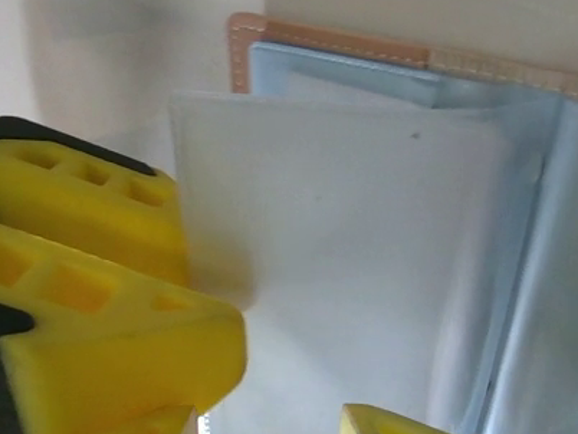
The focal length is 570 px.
Operator: Between the spot at (128, 260) and the spot at (421, 161), which is at greater depth?
Robot: spot at (128, 260)
Operator: Compare the depth of the spot at (552, 114) and the spot at (312, 298); which is closer to the camera?
Robot: spot at (552, 114)
Operator: What's the as-the-crow-flies distance from the spot at (158, 127) to the spot at (128, 260)? Use millimeters.
Robot: 94
Operator: What's the z-distance of the spot at (158, 127) from the camera? Use millimeters.
Robot: 202
Operator: camera to the spot at (450, 88) distance pls
Use millimeters.
Robot: 102
